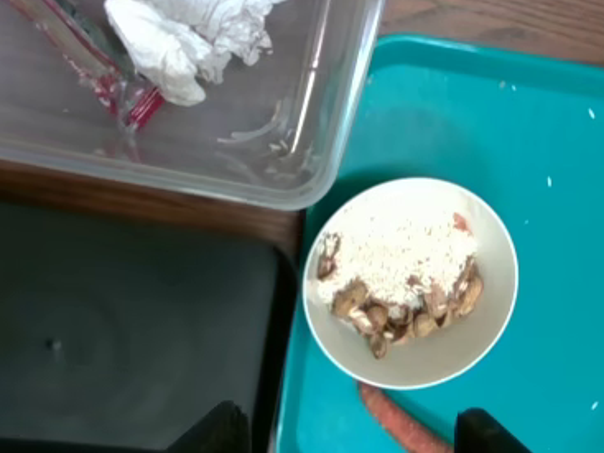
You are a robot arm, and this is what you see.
- Is there a crumpled tissue in view?
- Yes.
- How far away from the viewer does pixel <466, 132> sit?
- Depth: 31.6 centimeters.
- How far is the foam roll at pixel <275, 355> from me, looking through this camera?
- This photo doesn't show any foam roll.
- Point to the red wrapper, then give the depth in cm.
- <74, 25>, 24.0 centimeters
